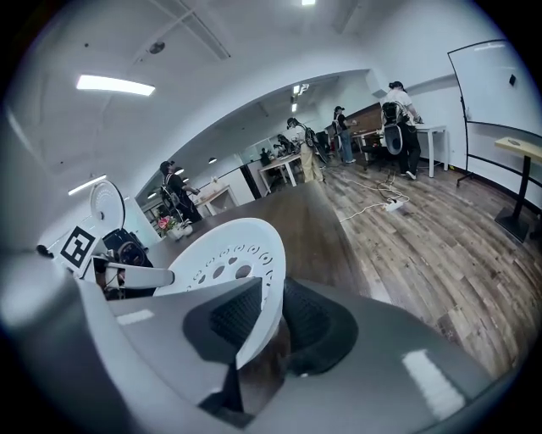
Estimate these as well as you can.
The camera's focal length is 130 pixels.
measured depth of the point at (345, 153) = 3.13 metres
sensor-to-point at (325, 190) distance = 2.25 metres
nearer the camera, the point at (222, 178) or the point at (345, 218) = the point at (345, 218)
depth to the point at (349, 167) = 2.83 metres
the point at (312, 126) to the point at (345, 153) straight line = 2.72 metres
deeper object, the point at (379, 209) vs the point at (312, 126) = the point at (312, 126)
